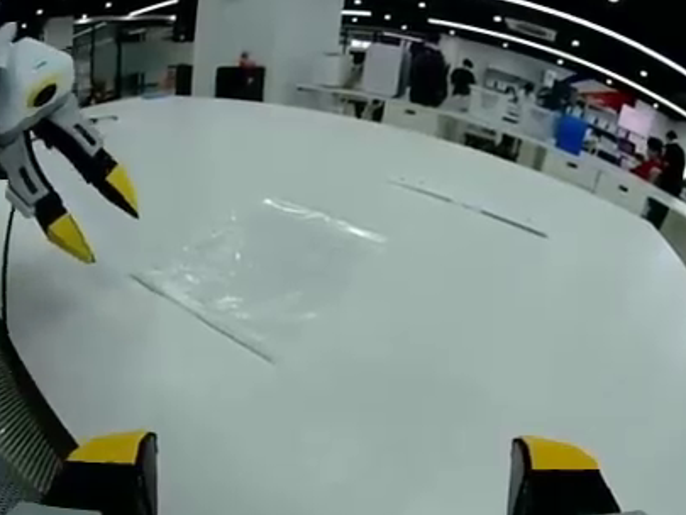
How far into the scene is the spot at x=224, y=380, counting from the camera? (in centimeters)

21.3 cm

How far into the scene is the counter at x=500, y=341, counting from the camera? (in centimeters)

28.6 cm

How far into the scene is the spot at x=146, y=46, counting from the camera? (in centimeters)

415.8 cm

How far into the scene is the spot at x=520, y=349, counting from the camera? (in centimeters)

27.8 cm

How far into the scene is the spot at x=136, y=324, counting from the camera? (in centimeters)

23.9 cm

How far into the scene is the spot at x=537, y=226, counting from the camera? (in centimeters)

56.0 cm

